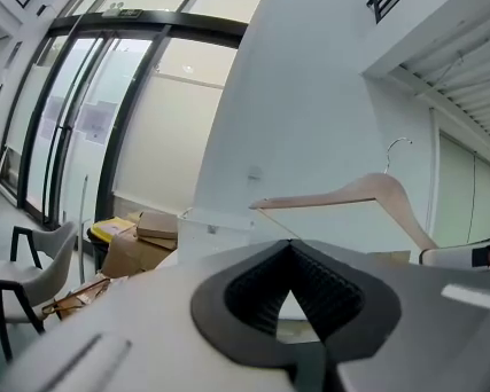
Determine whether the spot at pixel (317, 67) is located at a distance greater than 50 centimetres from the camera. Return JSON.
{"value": true}
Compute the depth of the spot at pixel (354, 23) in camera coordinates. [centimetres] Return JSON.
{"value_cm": 106.2}
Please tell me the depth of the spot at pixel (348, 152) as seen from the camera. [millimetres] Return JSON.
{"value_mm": 1228}
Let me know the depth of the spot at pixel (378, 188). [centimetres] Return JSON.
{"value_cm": 20.6}
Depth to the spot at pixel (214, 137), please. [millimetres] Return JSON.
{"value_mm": 1213}
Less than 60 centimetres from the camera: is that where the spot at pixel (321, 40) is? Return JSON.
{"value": false}
